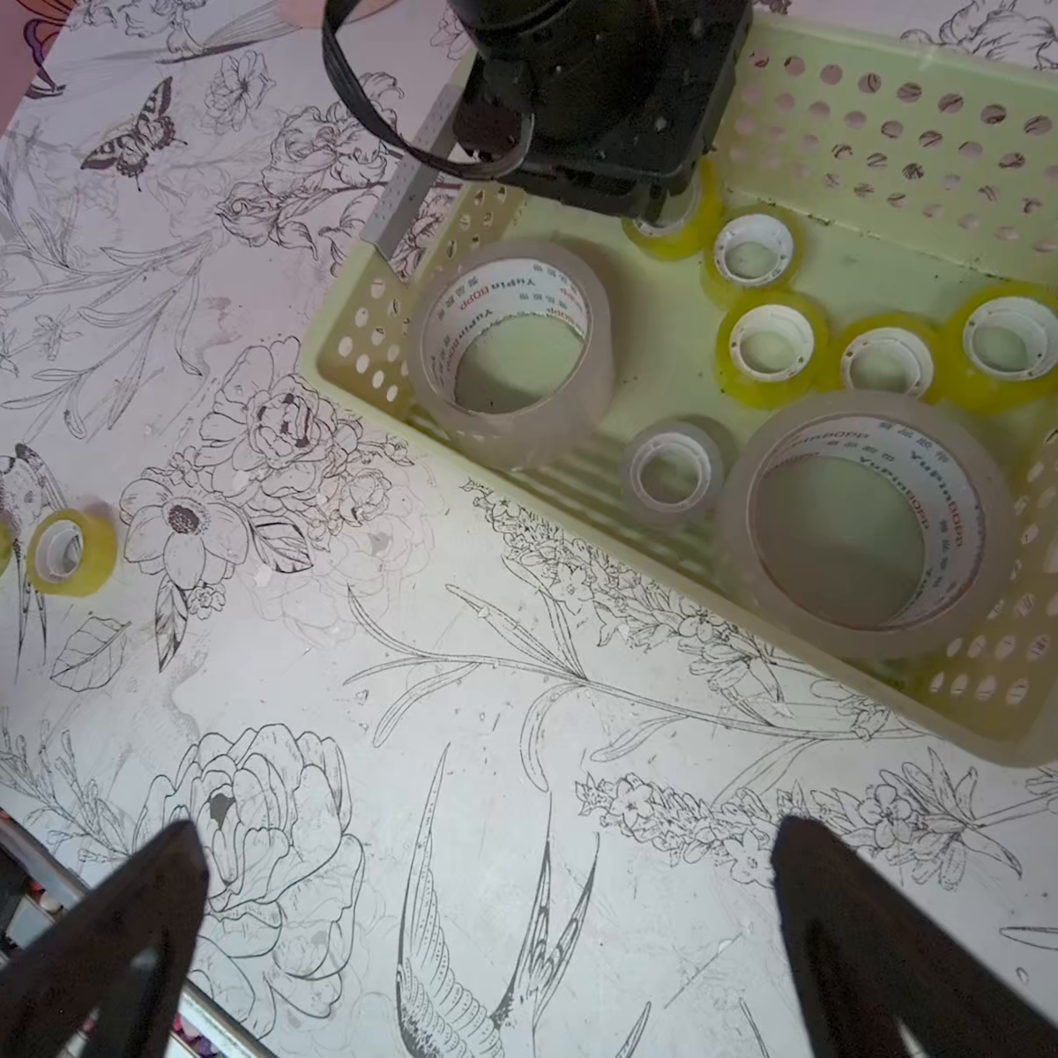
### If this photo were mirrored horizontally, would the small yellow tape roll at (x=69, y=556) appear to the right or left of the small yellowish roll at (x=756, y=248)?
right

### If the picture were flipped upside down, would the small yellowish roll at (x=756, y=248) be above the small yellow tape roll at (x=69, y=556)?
no

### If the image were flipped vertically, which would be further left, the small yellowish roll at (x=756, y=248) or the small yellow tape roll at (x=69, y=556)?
the small yellow tape roll

